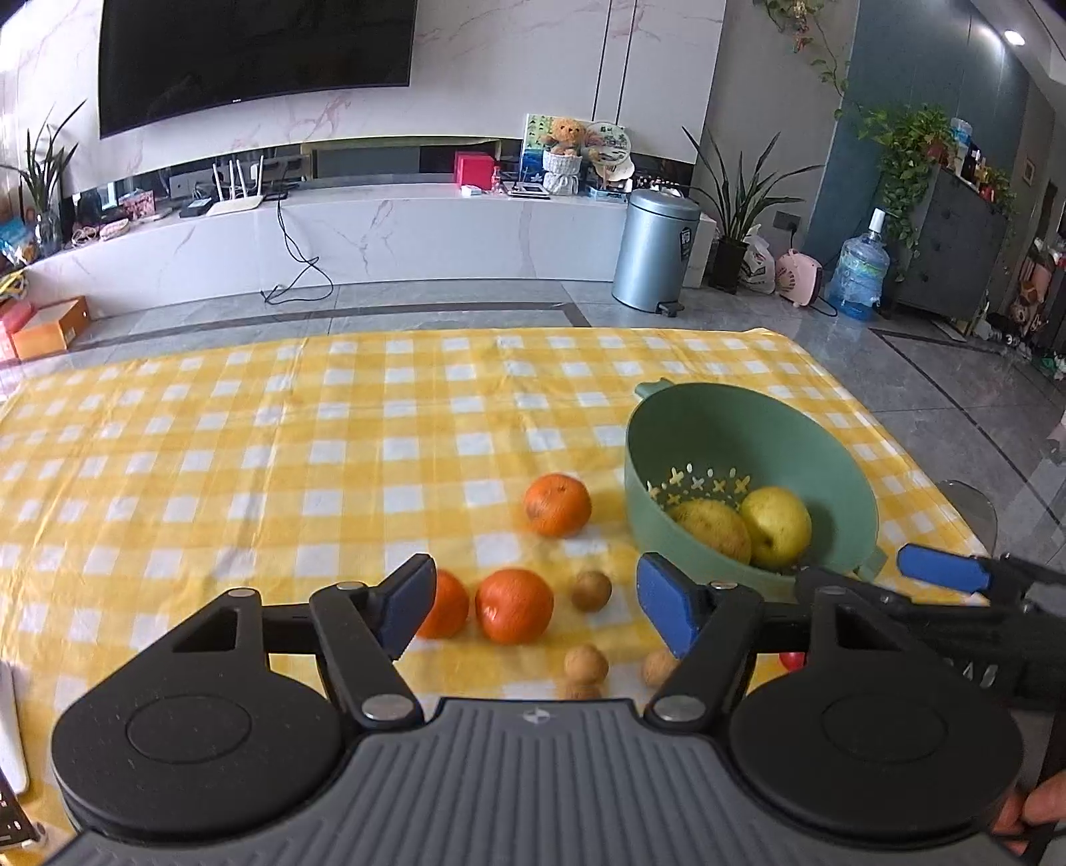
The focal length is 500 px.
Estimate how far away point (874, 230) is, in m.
1.844
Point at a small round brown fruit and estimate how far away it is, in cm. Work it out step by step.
Pixel: (590, 593)
Endpoints: (581, 611), (600, 571)
Size in pixels = √((600 − 581)² + (611 − 571)²) = 44 px
Real size ≈ 2.8 cm
Distance = focal length × real size ÷ size in pixels = 500 × 2.8 ÷ 44 = 31.8 cm
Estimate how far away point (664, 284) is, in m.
1.587
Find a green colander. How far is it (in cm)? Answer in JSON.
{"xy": [708, 440], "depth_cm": 40.4}
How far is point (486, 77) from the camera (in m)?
1.406
